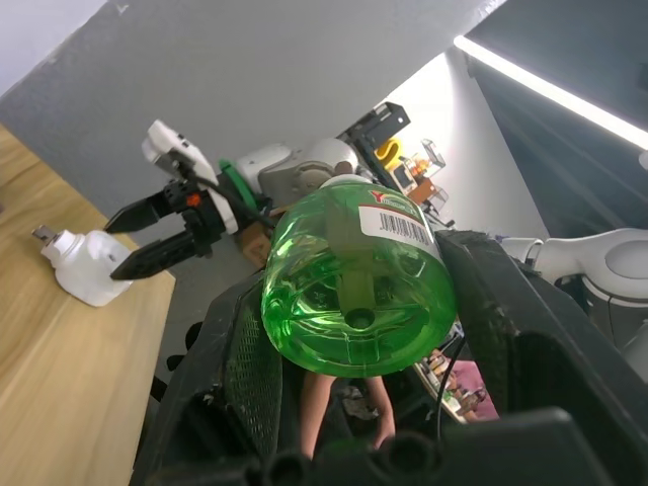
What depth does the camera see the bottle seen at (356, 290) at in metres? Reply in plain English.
I'd say 0.088 m.
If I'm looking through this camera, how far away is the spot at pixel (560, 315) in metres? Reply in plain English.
Approximately 0.065 m.
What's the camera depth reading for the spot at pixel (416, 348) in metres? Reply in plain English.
Around 0.097 m.
